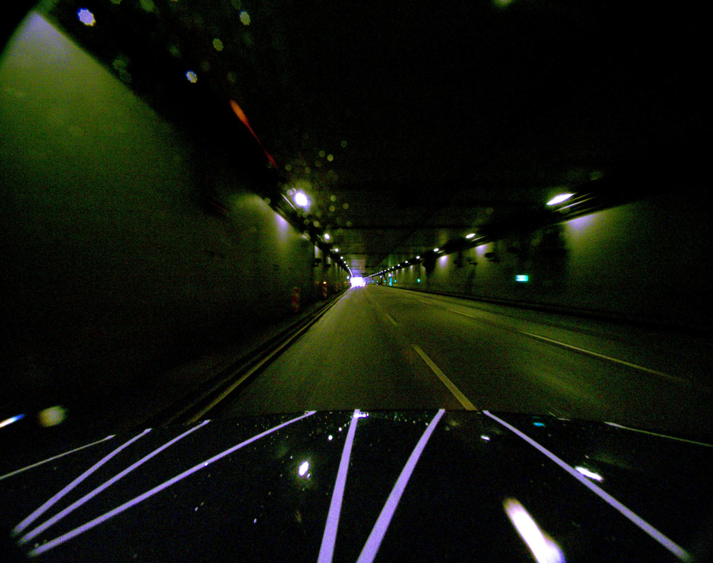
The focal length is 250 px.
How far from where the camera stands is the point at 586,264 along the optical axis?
33.7ft

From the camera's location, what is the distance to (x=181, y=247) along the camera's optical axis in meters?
4.54

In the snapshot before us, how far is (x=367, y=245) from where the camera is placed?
2478cm

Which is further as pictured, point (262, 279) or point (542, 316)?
point (542, 316)

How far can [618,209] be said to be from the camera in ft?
29.4

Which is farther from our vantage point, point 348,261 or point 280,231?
point 348,261

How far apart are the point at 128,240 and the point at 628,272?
534 inches

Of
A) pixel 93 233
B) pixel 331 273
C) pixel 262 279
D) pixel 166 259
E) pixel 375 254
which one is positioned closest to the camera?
pixel 93 233

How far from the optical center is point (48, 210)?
8.57 ft

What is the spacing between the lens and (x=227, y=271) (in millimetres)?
6112

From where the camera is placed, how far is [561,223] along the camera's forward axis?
11468 millimetres

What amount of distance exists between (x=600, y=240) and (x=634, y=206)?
5.07 feet

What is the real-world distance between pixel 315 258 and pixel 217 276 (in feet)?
39.9

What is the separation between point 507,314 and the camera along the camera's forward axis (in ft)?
35.7

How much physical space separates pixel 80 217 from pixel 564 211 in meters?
15.2

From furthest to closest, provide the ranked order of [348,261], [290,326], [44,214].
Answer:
[348,261]
[290,326]
[44,214]

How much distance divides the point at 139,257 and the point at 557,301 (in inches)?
589

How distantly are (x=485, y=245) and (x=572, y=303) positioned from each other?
8506 millimetres

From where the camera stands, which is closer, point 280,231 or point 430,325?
point 430,325

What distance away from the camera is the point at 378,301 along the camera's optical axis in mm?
18671

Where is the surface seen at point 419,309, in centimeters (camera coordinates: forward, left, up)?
(1361, -332, -135)

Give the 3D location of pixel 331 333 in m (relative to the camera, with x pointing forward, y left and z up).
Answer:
(8.15, 0.85, -1.61)

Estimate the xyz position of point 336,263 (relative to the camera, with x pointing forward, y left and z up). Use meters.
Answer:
(33.80, 2.94, 2.77)
